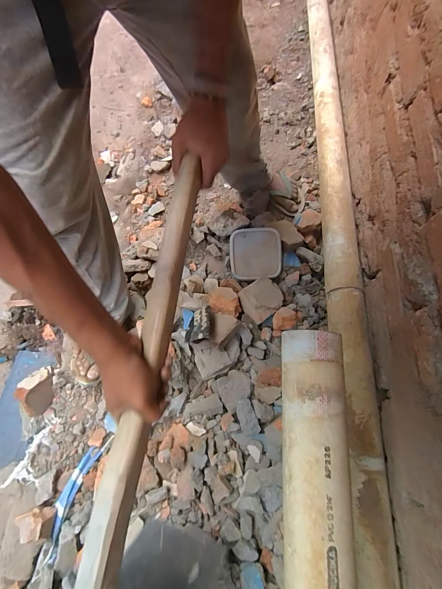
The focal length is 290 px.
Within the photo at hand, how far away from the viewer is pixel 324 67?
91.3cm

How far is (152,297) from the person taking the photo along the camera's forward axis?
38.6 cm

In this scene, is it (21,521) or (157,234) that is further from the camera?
(157,234)

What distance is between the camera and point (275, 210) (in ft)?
3.306

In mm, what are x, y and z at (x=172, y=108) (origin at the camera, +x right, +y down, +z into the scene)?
(-204, -778, 1220)

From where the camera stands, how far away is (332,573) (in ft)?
0.950

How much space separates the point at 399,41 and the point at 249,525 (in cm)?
102.1

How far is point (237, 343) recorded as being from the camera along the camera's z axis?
79.5 cm

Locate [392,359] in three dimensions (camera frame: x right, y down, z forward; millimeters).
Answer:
(304, 115, 517)

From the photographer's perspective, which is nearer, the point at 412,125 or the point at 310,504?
the point at 310,504

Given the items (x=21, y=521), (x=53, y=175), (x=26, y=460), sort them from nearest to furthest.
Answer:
1. (x=53, y=175)
2. (x=21, y=521)
3. (x=26, y=460)

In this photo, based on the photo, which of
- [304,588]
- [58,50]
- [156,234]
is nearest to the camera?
[304,588]

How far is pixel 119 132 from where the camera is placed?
4.432ft

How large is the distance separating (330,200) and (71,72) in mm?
582

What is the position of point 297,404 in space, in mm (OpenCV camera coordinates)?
(89, 130, 342)

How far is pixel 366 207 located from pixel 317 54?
0.653 metres

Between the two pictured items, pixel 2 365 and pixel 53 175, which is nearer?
pixel 53 175

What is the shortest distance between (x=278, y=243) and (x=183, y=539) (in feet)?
2.386

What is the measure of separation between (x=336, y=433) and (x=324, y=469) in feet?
0.128

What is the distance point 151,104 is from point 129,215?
534 mm

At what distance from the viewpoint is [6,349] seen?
3.295ft

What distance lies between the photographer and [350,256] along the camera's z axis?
645 millimetres

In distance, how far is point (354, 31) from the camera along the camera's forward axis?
0.855 metres
